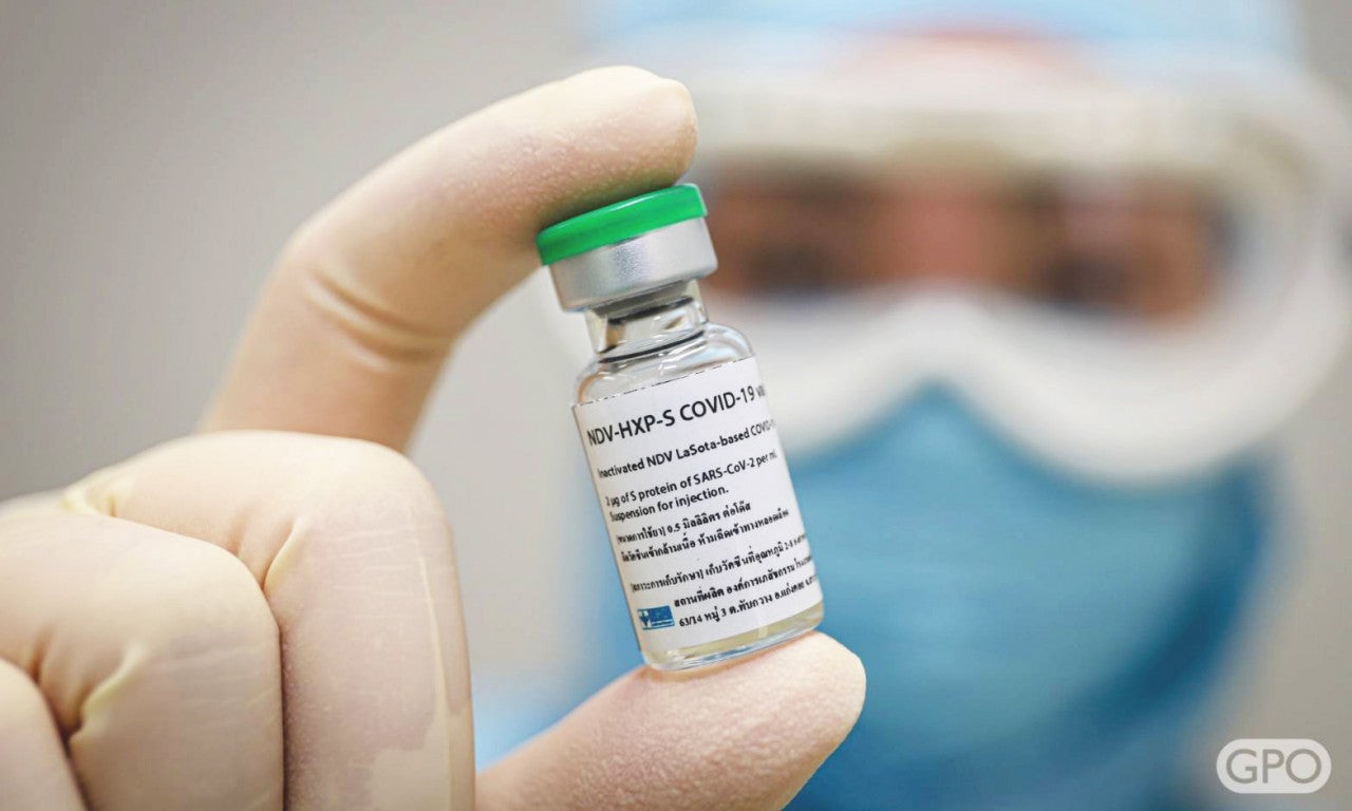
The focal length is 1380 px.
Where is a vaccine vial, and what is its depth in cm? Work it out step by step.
Position in the image: (681, 437)
Endpoints: (617, 206), (738, 652)
Size in pixels = √((738 - 617)² + (652 - 206)²) = 462 px
Physical size ≈ 3.8 cm
Depth = focal length × physical size / size in pixels = 1380 × 3.8 / 462 = 11.4 cm
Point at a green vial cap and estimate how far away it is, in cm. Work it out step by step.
Position in the image: (619, 222)
Endpoints: (536, 246), (701, 197)
Size in pixels = √((701 - 536)² + (246 - 197)²) = 172 px
Physical size ≈ 1.4 cm
Depth = focal length × physical size / size in pixels = 1380 × 1.4 / 172 = 11.2 cm
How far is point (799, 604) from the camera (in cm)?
11.4
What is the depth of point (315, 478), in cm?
11.6
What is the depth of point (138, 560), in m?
0.107
